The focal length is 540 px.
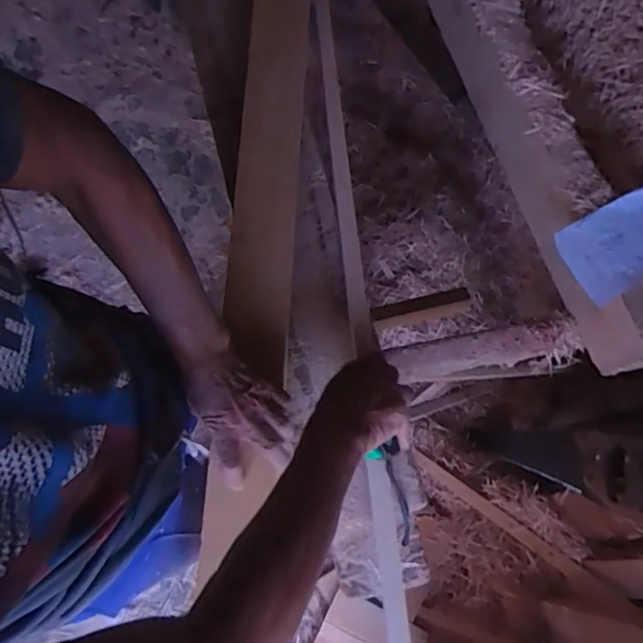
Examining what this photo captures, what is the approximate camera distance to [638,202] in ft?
2.313

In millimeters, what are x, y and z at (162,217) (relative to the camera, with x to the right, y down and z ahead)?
(-143, -93, 481)

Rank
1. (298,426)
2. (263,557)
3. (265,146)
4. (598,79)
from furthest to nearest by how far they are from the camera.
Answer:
(598,79), (265,146), (298,426), (263,557)

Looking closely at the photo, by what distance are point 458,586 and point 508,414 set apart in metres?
0.392

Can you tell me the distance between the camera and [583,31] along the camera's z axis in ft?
2.718

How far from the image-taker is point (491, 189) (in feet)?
4.479

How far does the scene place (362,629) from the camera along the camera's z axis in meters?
1.190

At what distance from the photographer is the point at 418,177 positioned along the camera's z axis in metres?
1.281

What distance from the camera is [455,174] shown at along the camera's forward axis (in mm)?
1346

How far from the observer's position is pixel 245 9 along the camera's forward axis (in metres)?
0.818

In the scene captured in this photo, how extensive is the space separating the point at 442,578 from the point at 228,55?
112.4 centimetres

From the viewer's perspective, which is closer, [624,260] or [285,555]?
[285,555]

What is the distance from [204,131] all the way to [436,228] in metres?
0.739

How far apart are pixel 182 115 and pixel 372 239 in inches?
27.32

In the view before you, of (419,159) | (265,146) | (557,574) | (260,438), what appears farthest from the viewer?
(419,159)

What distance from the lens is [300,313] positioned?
687mm

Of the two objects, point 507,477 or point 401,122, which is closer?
point 507,477

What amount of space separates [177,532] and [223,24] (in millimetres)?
736

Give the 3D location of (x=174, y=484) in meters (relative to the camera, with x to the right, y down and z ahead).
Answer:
(-0.132, 0.147, 0.483)

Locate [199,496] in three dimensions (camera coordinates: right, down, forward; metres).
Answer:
(-0.156, 0.222, 0.685)

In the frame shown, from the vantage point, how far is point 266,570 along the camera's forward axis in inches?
15.27

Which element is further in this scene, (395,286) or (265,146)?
(395,286)

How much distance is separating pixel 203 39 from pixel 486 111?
46.6 centimetres
